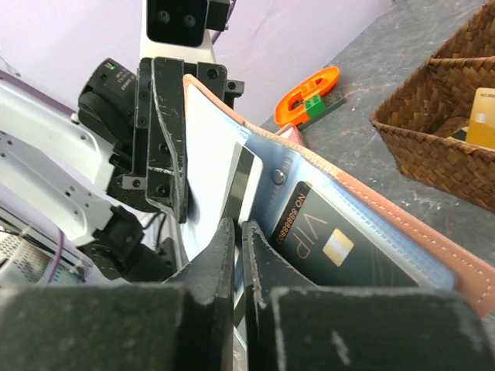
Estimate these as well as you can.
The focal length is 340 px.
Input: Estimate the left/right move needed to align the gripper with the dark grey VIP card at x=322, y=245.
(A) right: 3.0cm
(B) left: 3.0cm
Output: A
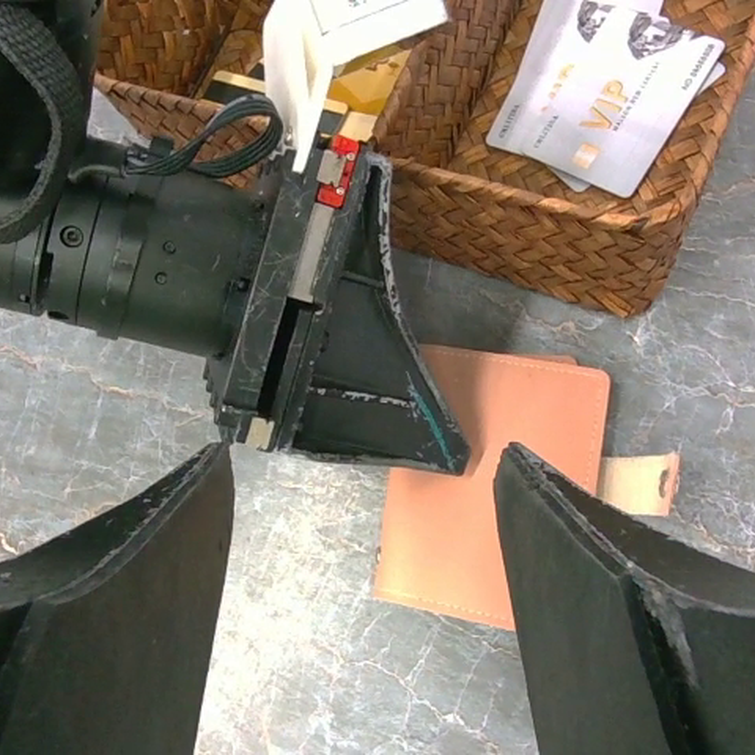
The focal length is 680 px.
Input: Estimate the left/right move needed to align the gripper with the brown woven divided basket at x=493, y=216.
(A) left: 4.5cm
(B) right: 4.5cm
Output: B
